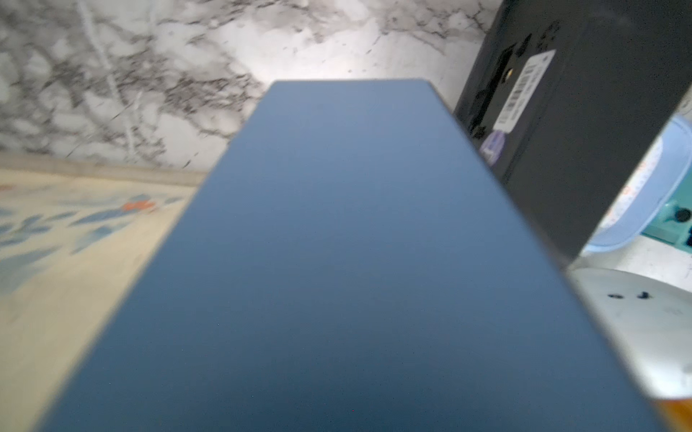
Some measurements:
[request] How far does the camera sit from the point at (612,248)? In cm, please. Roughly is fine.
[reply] It's 17 cm away.
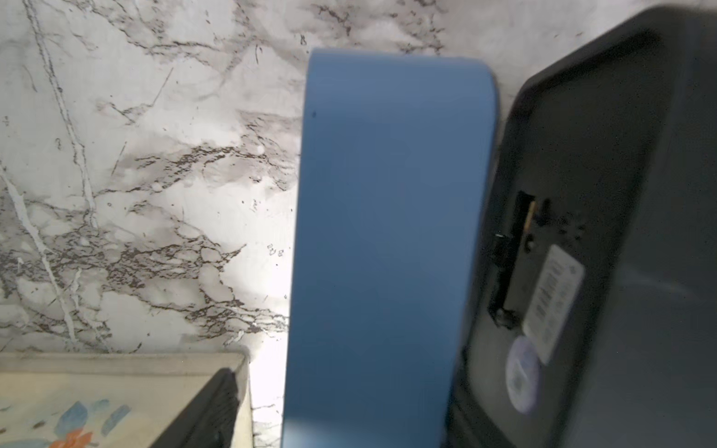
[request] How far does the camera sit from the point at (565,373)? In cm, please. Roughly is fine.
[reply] It's 8 cm away.
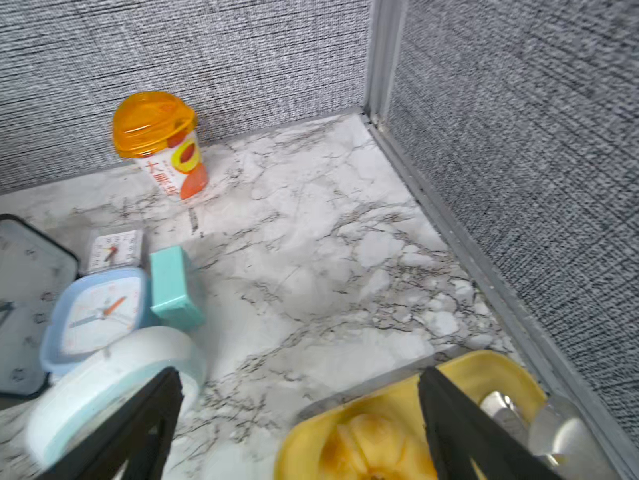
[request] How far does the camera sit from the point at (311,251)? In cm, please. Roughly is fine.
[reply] It's 33 cm away.
